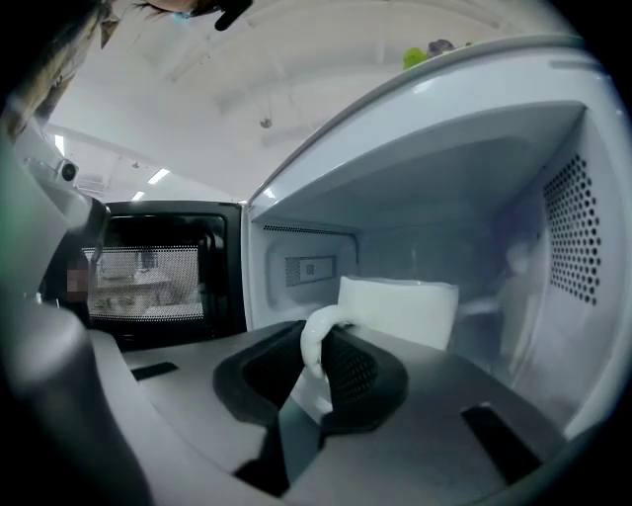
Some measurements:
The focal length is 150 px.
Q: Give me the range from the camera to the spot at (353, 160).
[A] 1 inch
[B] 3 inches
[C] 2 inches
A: B
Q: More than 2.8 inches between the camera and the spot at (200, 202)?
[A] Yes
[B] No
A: A
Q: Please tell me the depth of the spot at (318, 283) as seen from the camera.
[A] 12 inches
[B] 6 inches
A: A
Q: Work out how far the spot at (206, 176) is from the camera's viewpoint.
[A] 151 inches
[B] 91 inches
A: B
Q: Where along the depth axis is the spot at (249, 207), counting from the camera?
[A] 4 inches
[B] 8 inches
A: B
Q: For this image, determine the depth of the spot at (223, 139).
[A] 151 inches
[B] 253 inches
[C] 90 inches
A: C
